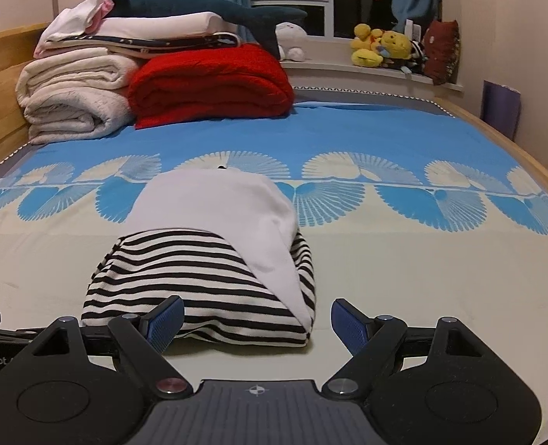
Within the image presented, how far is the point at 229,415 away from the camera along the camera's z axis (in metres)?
0.047

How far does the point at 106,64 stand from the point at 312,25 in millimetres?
1634

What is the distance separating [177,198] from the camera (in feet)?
1.246

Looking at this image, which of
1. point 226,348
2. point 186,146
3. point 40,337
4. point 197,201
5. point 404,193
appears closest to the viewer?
point 40,337

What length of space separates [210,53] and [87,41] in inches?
20.73

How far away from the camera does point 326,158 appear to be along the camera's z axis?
0.683m

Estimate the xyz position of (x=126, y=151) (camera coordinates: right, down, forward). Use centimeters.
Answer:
(-43.9, -21.8, 77.6)

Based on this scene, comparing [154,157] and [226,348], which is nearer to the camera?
[226,348]

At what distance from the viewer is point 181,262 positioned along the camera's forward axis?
0.992 feet

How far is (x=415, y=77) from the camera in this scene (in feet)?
4.103

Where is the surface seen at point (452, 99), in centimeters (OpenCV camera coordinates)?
(98.9, -68.5, 127.2)

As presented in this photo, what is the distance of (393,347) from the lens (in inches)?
2.85

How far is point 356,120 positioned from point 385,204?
1.758 feet

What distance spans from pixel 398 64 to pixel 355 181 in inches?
46.42

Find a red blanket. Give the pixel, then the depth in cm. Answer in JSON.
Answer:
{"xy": [211, 84], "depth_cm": 85.8}

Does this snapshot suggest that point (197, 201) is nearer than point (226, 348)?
No

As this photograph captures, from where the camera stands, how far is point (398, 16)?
1.447 m

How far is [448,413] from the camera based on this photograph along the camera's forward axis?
0.138ft
